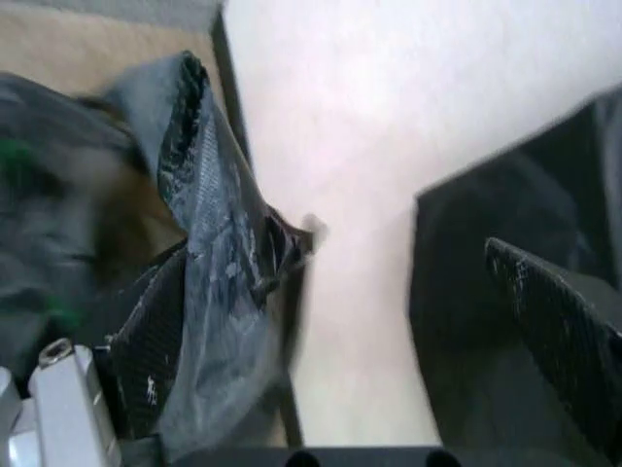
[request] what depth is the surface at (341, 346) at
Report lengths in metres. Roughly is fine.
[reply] 0.38 m
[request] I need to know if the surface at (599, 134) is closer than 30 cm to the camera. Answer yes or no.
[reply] yes
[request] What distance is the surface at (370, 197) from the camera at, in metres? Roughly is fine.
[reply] 0.32 m
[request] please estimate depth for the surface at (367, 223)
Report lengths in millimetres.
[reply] 327 mm
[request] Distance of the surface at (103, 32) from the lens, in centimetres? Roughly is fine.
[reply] 52 cm
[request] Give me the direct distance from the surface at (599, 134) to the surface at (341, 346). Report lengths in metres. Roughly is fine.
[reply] 0.29 m
